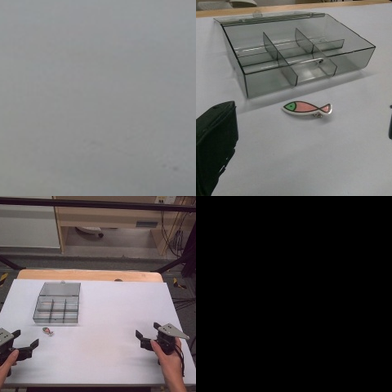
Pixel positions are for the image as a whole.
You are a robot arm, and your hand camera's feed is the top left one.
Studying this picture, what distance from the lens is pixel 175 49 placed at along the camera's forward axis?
0.991 ft

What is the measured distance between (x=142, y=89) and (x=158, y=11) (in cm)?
11.6

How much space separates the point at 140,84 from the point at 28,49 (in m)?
0.098

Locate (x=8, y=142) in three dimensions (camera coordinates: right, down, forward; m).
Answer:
(-0.052, 0.026, 0.225)

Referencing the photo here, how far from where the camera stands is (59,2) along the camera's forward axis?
0.380m

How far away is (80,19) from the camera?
349 mm

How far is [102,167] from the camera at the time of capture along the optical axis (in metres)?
0.208

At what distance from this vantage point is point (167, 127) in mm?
232

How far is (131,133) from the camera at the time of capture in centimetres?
22.9

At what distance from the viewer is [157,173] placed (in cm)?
20.4

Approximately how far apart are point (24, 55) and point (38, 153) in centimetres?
11.0

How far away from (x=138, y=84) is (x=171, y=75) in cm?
2.4

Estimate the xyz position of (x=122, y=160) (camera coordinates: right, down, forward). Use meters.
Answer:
(0.013, 0.034, 0.212)

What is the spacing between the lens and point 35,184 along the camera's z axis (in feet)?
0.655

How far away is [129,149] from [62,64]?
10.0 centimetres

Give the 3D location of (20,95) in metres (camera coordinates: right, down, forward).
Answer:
(-0.052, -0.002, 0.262)

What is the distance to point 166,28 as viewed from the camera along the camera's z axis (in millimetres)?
330

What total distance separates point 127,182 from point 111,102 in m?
0.067
